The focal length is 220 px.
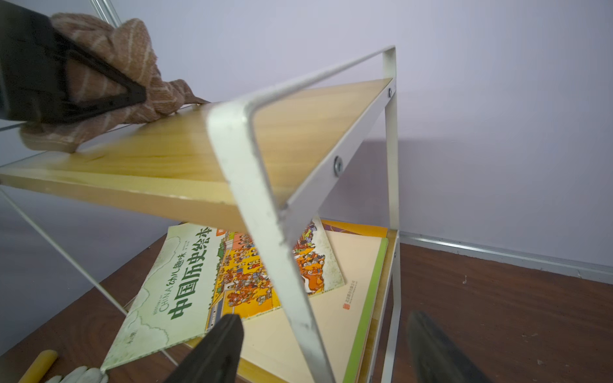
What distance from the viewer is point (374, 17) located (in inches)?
13.15

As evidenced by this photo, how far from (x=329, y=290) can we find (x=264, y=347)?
0.272ft

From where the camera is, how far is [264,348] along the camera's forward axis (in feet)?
0.707

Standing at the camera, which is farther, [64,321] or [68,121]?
[64,321]

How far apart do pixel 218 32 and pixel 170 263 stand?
43.0 centimetres

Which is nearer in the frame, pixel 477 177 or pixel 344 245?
pixel 344 245

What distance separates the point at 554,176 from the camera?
0.327 m

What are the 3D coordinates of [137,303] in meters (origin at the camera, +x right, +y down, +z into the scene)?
(-0.204, 0.126, 0.269)

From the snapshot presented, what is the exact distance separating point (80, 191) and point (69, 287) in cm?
67.8

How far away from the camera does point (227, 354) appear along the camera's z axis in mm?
86

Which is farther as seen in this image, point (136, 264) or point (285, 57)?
point (136, 264)

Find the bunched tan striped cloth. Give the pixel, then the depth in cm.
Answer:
[130,54], 20.7 cm

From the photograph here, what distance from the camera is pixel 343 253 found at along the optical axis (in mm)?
282

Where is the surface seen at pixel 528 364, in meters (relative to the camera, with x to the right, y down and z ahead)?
(0.297, 0.216, 0.285)

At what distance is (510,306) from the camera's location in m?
0.347

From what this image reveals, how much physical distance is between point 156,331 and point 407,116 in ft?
1.462

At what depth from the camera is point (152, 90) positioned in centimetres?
24.0

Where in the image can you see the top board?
(183, 156)

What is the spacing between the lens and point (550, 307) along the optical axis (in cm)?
33.4
